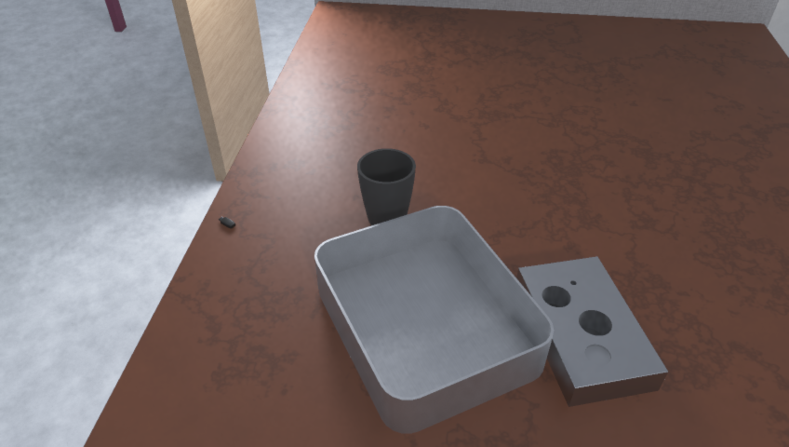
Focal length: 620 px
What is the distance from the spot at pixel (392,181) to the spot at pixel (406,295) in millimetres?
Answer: 208
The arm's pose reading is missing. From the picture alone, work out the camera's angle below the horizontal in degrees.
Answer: 42
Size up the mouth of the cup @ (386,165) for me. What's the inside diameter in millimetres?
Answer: 80
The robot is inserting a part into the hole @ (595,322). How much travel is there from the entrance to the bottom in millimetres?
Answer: 37
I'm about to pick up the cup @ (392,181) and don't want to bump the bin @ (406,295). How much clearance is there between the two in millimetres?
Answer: 38
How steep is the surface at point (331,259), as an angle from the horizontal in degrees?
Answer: 90
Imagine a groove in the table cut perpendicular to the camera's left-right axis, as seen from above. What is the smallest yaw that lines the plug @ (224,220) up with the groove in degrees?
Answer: 53
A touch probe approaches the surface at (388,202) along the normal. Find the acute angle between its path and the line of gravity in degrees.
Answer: 83
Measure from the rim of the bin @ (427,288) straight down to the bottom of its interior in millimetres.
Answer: 68
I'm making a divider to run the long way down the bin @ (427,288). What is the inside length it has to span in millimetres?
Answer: 270
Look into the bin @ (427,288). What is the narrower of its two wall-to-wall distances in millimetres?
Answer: 219
